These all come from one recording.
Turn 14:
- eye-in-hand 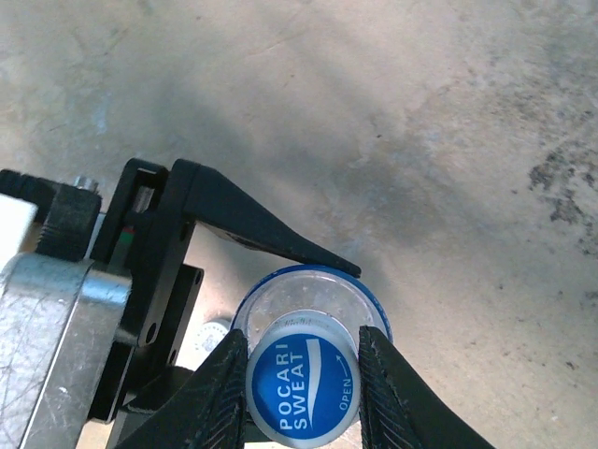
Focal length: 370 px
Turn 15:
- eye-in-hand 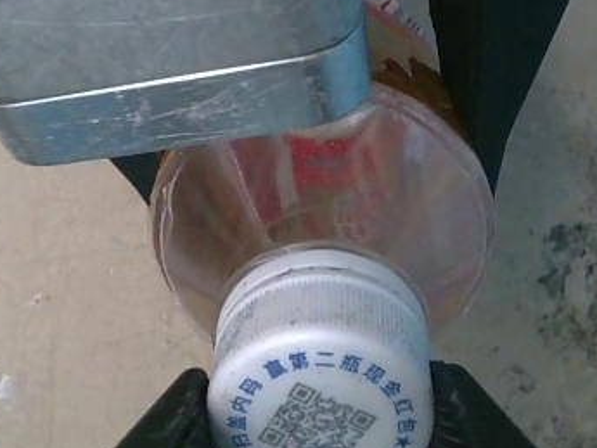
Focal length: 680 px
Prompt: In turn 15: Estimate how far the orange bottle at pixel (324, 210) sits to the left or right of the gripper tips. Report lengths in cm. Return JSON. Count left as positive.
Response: {"left_cm": -0.1}

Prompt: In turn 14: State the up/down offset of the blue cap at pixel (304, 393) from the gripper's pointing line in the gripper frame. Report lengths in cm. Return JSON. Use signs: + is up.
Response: {"up_cm": -0.4}

